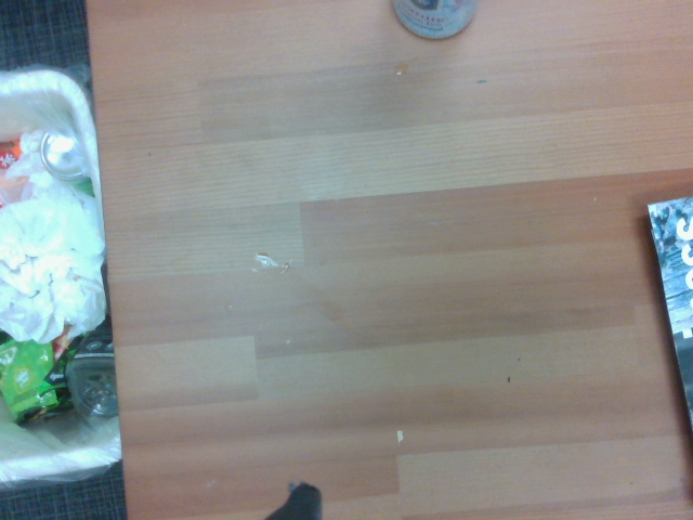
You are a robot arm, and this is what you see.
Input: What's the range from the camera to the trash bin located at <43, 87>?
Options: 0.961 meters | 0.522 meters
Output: 0.522 meters
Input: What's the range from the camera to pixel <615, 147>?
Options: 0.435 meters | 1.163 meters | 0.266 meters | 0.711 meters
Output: 0.435 meters
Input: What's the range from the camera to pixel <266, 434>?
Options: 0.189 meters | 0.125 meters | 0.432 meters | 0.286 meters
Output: 0.432 meters
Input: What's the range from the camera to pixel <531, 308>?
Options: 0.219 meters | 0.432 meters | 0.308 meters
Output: 0.432 meters
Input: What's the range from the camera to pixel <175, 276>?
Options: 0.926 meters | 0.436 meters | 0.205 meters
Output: 0.436 meters
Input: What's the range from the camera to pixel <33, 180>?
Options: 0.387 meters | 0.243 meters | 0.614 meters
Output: 0.614 meters
